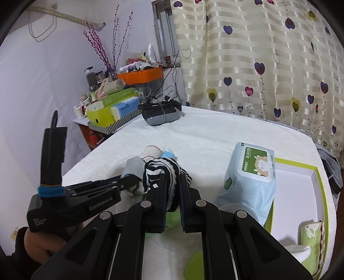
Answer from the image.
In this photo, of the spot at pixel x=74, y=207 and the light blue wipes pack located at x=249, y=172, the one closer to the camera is the spot at pixel x=74, y=207.
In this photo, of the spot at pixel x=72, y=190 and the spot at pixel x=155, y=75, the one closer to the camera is the spot at pixel x=72, y=190.
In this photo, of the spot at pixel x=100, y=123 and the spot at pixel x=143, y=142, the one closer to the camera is the spot at pixel x=143, y=142.
